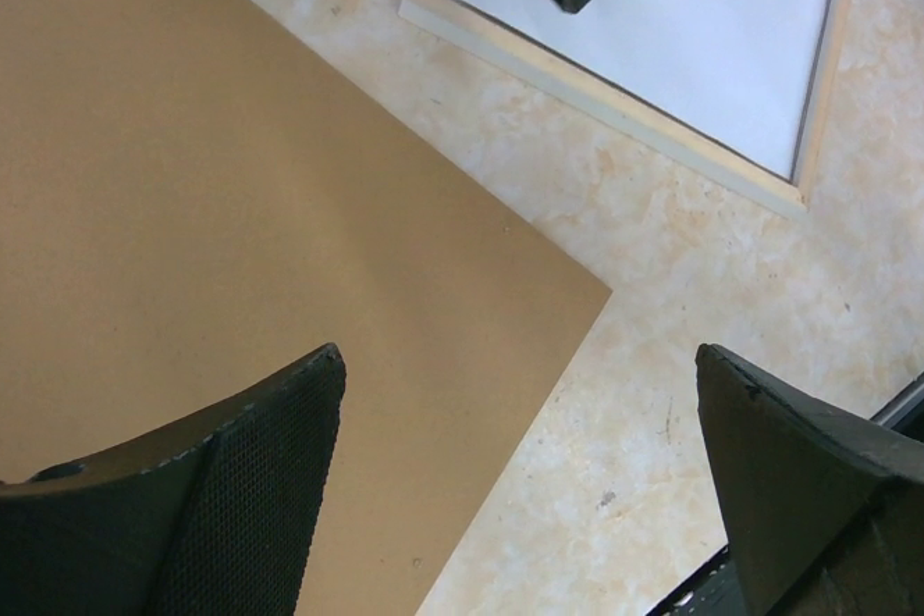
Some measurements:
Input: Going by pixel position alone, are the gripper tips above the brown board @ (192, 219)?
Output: no
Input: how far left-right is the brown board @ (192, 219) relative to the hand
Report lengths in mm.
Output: left: 183 mm
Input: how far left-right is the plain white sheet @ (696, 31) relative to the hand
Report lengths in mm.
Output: right: 140 mm
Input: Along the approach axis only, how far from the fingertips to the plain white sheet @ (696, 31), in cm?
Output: approximately 38.1 cm
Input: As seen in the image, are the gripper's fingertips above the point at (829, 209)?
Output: no
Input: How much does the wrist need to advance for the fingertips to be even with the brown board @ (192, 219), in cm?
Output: approximately 16.0 cm
